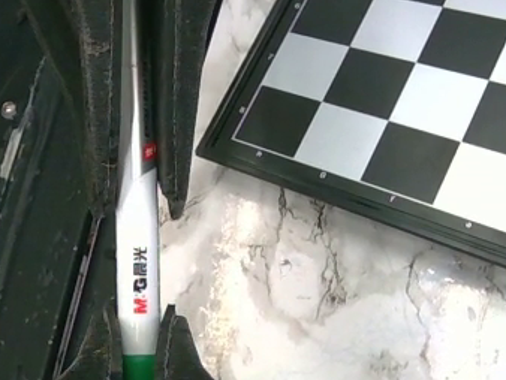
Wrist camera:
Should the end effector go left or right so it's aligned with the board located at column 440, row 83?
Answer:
Right.
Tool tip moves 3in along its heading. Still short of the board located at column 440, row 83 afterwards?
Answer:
Yes.
